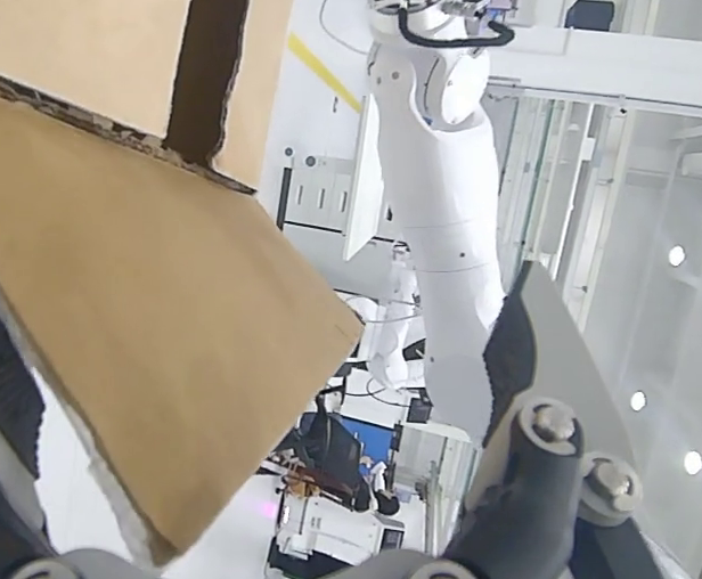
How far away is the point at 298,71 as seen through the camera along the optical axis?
3327mm

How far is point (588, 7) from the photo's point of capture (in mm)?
5740

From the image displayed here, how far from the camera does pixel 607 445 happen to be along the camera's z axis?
92mm

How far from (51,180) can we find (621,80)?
6212 mm

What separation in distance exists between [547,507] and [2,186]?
4.73 inches

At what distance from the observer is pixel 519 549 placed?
0.073m

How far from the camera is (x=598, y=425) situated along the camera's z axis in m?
0.094

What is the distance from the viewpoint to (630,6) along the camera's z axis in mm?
5770

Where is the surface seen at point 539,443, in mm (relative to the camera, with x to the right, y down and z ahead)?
(26, 22, 86)

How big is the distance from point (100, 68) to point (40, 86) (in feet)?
0.092

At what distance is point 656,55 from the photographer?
5.198m

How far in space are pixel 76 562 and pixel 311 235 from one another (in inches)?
129.51

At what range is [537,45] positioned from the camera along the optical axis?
5571mm

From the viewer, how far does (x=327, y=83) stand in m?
3.900

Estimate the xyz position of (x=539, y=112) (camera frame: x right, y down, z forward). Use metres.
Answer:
(2.199, -2.099, 6.720)

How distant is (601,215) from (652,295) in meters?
1.006

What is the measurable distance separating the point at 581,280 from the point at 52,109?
7299 mm

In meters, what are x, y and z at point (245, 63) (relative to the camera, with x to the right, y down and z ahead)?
(-0.058, -0.129, 0.294)
